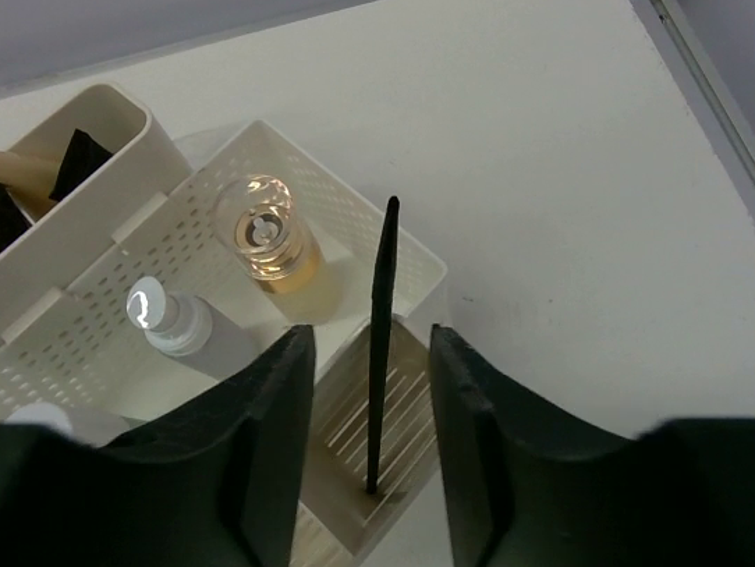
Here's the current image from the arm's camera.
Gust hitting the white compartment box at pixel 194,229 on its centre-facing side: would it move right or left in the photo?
Left

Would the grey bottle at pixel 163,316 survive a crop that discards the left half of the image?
No

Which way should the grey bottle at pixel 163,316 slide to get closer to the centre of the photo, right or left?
Right

